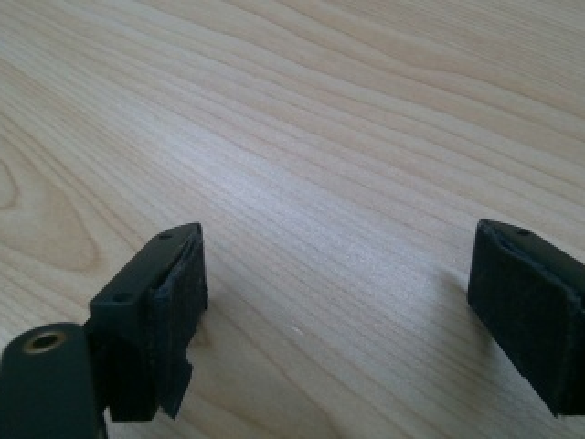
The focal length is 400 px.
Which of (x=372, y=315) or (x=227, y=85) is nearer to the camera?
(x=372, y=315)

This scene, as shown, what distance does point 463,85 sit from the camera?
143 millimetres

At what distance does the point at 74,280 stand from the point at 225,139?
62mm

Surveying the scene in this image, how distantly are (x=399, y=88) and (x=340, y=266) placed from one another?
0.238 ft

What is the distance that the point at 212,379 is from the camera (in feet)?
0.329

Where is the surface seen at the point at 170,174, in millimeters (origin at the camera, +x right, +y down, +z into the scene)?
(-39, -14, 128)

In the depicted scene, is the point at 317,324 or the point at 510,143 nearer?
the point at 317,324

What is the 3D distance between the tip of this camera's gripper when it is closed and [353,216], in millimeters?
14

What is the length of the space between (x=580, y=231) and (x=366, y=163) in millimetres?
66

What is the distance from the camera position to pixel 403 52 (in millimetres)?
153

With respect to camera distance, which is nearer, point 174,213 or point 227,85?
point 174,213

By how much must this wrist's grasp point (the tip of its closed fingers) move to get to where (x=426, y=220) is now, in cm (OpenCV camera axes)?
(2.9, -0.6, 0.8)

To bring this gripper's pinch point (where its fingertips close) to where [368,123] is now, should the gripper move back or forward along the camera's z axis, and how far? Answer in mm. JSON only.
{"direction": "forward", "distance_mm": 23}

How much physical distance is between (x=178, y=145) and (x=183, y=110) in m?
0.016

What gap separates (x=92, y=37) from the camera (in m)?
0.164

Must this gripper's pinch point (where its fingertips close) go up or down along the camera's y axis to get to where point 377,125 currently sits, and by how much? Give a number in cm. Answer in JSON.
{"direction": "up", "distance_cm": 3.9}

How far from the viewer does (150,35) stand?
16.4cm

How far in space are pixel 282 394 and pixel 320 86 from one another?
0.341 ft

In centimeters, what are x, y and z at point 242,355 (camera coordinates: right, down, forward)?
(-1.3, 3.4, 10.1)

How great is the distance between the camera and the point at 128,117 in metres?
0.141

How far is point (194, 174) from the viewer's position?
0.127 metres

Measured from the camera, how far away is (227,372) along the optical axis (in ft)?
0.330

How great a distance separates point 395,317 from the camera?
105 millimetres

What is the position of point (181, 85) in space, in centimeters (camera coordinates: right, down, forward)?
(-4.1, -5.0, 14.8)
